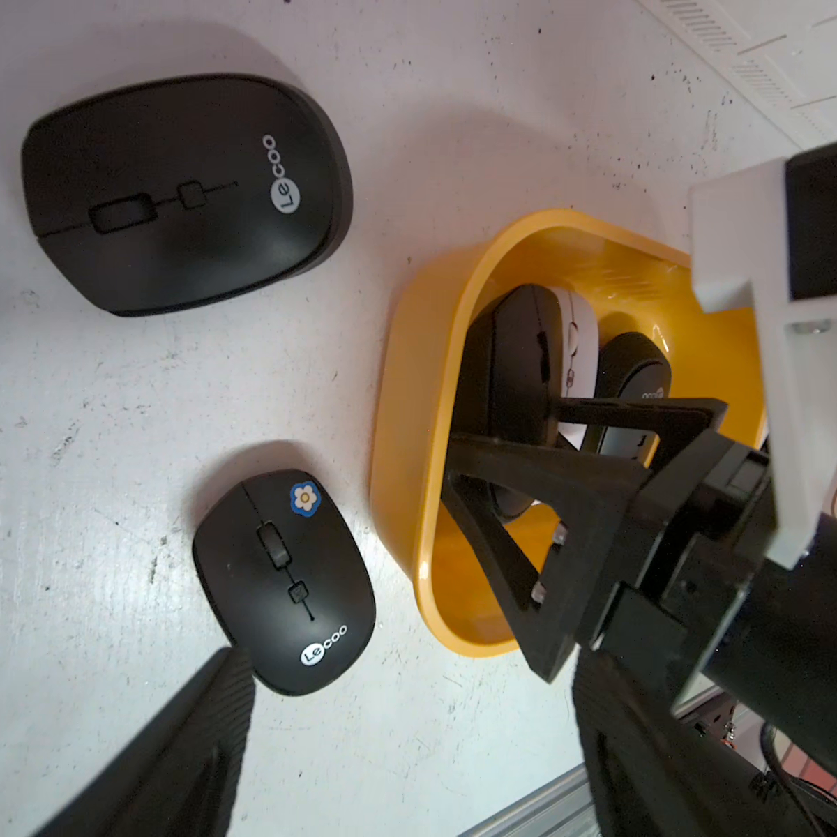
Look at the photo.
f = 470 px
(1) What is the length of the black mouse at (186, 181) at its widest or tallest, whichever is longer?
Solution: 9.4 cm
